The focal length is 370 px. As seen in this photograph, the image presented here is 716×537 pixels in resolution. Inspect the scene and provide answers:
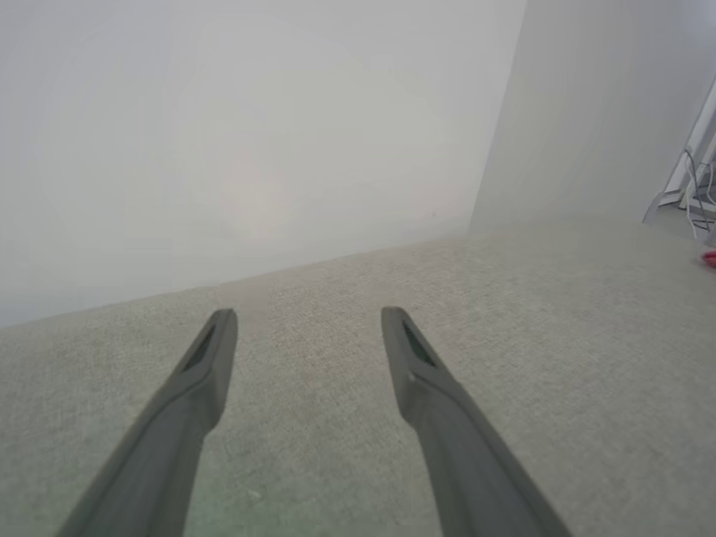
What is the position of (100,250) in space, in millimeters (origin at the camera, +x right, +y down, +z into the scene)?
(-269, -18, 347)

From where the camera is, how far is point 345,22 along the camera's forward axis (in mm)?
391

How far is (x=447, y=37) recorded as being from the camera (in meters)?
0.482

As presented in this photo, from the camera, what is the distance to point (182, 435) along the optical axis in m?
0.067

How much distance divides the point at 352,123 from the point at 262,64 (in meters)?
0.135

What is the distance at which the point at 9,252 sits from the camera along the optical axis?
0.301 meters

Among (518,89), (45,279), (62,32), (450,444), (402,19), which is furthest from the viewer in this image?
(518,89)

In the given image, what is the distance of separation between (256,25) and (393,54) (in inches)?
7.13

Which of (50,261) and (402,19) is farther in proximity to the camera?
(402,19)

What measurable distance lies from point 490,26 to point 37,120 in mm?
563

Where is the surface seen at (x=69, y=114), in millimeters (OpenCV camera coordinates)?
(-256, -138, 285)

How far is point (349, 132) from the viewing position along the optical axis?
18.06 inches

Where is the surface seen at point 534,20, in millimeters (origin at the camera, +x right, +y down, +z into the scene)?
(269, -380, 565)

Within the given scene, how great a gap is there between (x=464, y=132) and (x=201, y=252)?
1.414ft

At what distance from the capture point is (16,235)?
11.77 inches

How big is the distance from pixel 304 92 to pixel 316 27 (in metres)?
0.066

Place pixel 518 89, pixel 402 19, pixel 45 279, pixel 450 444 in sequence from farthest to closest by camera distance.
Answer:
pixel 518 89 > pixel 402 19 > pixel 45 279 > pixel 450 444

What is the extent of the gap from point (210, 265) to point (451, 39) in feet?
1.419

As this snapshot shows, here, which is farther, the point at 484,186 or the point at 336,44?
the point at 484,186

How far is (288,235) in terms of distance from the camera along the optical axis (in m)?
0.470

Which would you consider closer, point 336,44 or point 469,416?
point 469,416

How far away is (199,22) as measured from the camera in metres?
0.307

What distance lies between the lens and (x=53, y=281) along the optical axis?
1.092 feet
